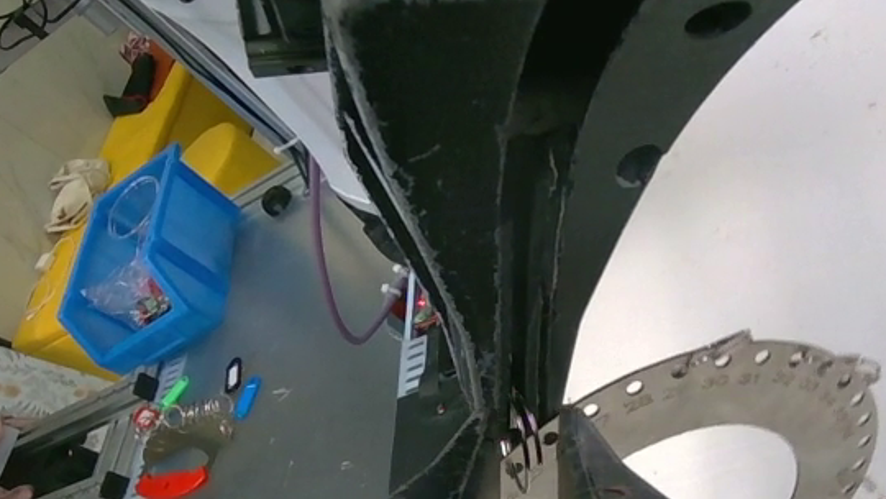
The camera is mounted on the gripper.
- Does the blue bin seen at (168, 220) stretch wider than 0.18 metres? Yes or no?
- Yes.
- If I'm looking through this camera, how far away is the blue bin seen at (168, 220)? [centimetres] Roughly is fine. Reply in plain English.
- The blue bin seen at (168, 220) has a depth from the camera of 80 centimetres.
